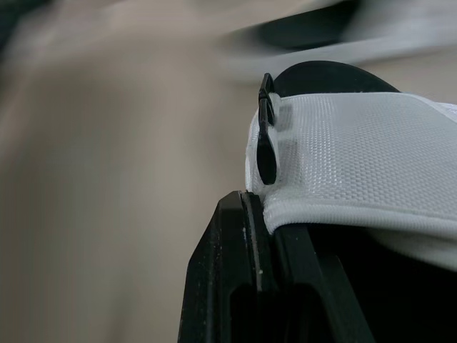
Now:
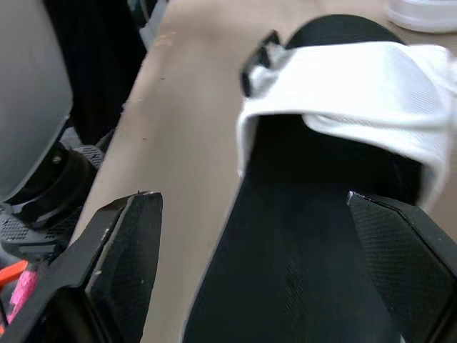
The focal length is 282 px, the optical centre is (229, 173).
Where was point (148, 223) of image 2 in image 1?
on the gripper
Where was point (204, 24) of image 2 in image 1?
[49, 85]
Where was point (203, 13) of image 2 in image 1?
[48, 72]
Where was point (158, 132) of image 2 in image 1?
out of view
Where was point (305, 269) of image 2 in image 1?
out of view
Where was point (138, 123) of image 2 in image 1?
out of view
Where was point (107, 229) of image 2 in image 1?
on the gripper
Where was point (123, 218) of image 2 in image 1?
on the gripper
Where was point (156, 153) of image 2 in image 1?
out of view
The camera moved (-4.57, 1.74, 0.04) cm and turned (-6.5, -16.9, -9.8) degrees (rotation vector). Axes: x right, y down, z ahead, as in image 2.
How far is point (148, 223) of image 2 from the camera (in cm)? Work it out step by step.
Same point in image 1: it moves with the camera, so can't triangulate
Depth by eye ≈ 8.6 cm
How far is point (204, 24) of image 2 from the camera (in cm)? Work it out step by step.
Same point in image 1: (49, 85)
Lens distortion: small
Corrected for the turn = (49, 85) rotated by (6.5, 16.9, 9.8) degrees = (162, 41)
Parallax in x = 162 - 204 = -42 px
Pixels from centre = 162 - 229 = -67 px
Depth = (focal length × move right - pixels from centre × move ahead) / parallax = (282 × (-4.57) - (-67) × 0.04) / (-42) = (-1288.74 - (-2.68)) / (-42) = -1286.06 / (-42) = 30.6 cm
